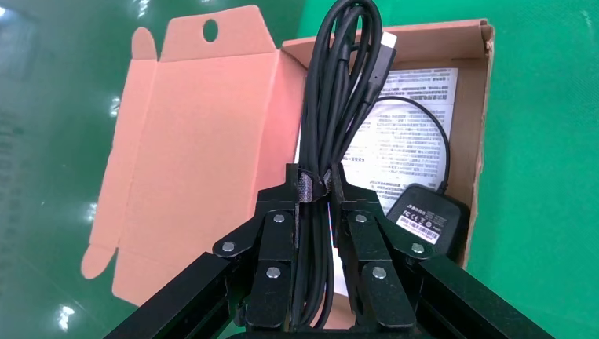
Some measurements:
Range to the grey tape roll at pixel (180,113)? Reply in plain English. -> I'd need a view that shows the grey tape roll, and this one doesn't.
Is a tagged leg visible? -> no
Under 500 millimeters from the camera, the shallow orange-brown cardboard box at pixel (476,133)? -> yes
